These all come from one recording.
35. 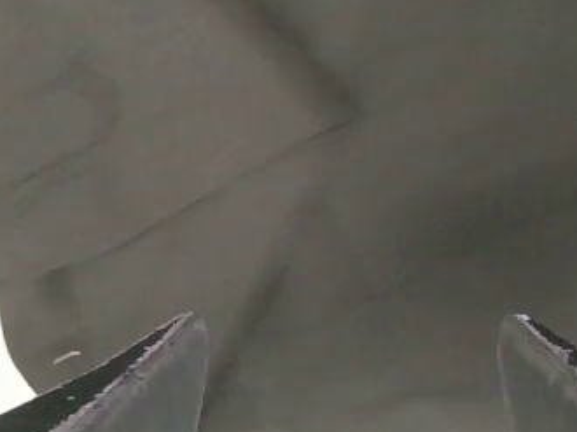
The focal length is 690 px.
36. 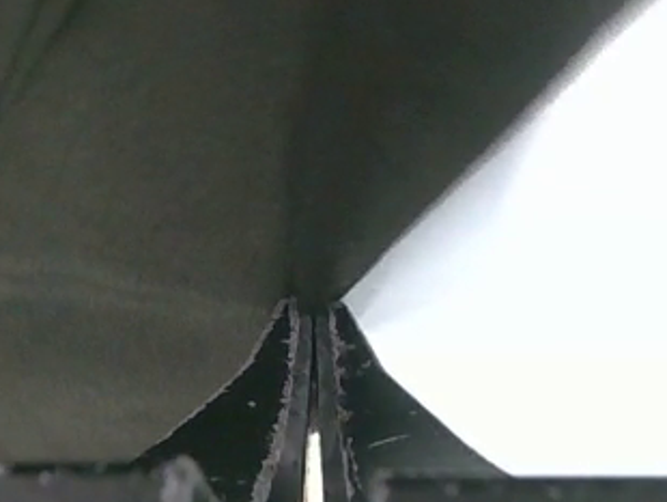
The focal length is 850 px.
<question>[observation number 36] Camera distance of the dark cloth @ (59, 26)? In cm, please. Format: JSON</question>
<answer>{"estimate_cm": 14.4}</answer>
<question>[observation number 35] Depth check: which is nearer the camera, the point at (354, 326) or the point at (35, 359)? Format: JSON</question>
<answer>{"estimate": "point at (354, 326)"}</answer>
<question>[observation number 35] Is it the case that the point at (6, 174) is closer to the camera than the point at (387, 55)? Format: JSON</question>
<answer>{"estimate": false}</answer>
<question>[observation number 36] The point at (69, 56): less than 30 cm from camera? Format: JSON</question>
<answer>{"estimate": true}</answer>
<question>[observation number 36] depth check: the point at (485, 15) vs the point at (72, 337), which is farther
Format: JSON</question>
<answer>{"estimate": "point at (72, 337)"}</answer>
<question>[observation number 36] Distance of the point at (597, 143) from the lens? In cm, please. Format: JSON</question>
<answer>{"estimate_cm": 13.7}</answer>
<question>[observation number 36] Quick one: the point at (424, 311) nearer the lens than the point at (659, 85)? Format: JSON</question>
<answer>{"estimate": false}</answer>
